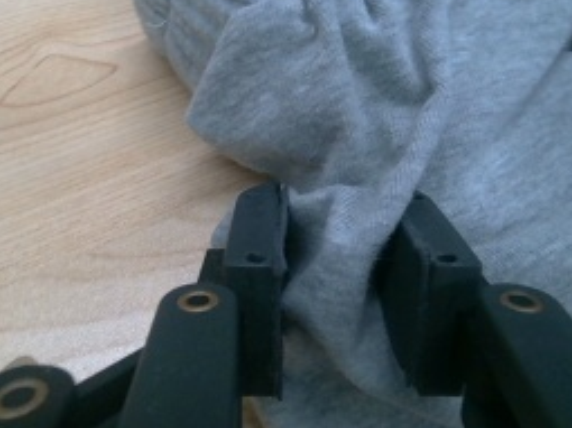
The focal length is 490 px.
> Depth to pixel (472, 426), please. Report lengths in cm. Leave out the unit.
7.2
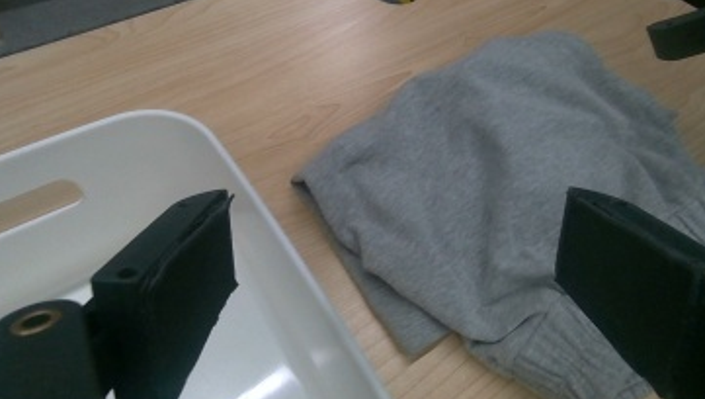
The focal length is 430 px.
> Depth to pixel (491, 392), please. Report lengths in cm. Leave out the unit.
22.5
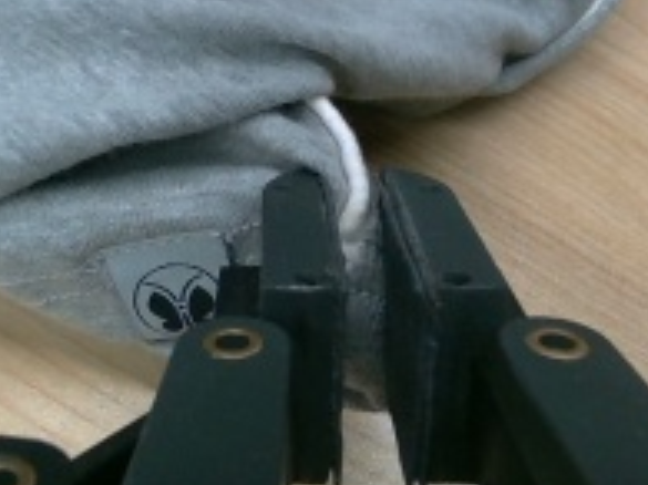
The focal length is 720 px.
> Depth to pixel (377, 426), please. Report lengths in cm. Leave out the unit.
13.6
